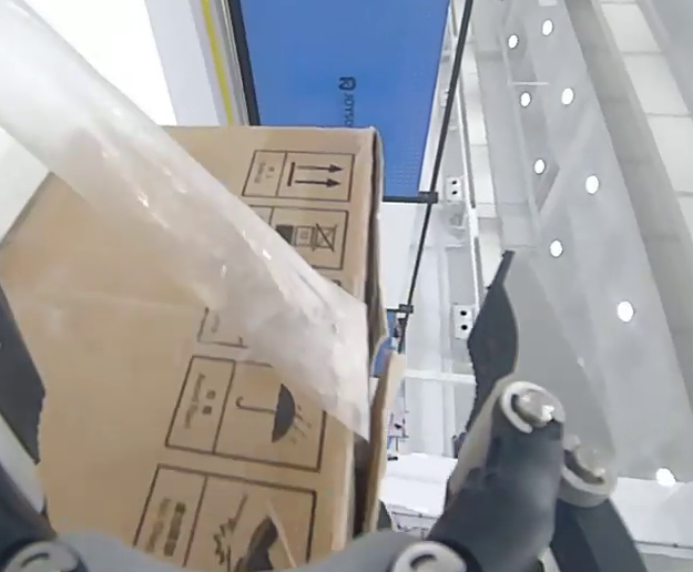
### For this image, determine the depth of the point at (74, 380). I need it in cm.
17.8

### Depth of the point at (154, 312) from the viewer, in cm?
19.4

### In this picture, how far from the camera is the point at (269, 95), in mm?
2665

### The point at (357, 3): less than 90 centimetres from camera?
Nope

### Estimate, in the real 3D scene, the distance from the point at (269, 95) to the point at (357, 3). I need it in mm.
661

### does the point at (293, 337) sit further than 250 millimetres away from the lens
Nope

